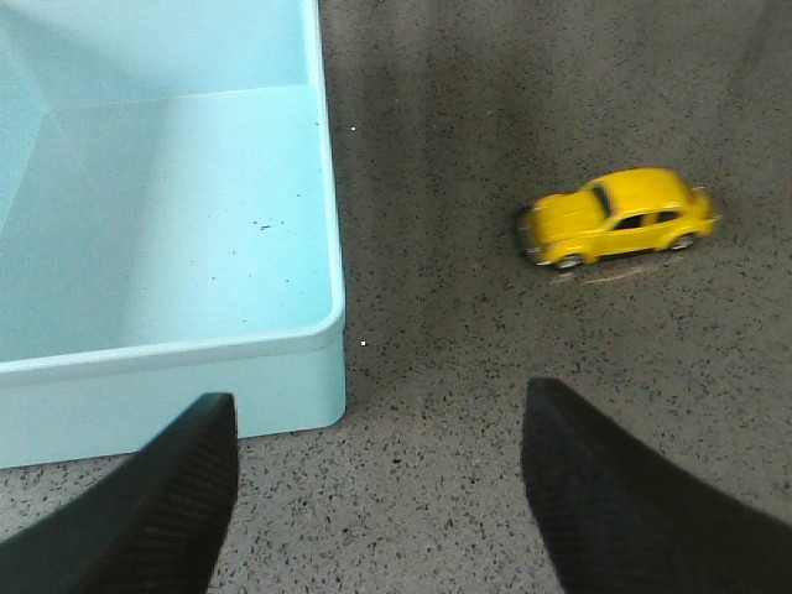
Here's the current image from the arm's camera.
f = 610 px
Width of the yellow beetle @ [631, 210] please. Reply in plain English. Roughly 4.8 cm.
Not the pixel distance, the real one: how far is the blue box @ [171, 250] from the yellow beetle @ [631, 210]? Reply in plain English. It's about 27.8 cm.
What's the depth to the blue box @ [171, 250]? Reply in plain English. The blue box @ [171, 250] sits about 38.7 cm away.
